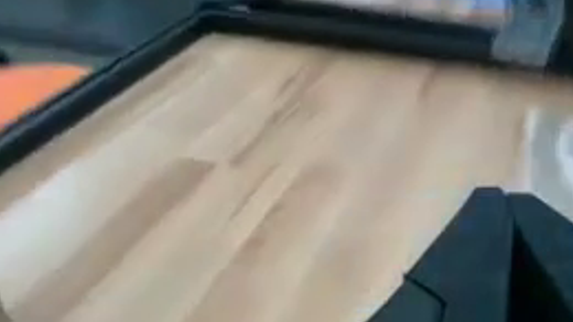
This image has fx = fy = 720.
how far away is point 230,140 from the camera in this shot Close to 54.5 centimetres.
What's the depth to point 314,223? Depth: 45.0 centimetres.
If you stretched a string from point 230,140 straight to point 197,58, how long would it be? The distance is about 15.7 centimetres.
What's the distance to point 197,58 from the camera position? 67.6 centimetres or so.
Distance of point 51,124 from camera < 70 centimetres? yes
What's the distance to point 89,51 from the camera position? It's roughly 182.8 centimetres from the lens.
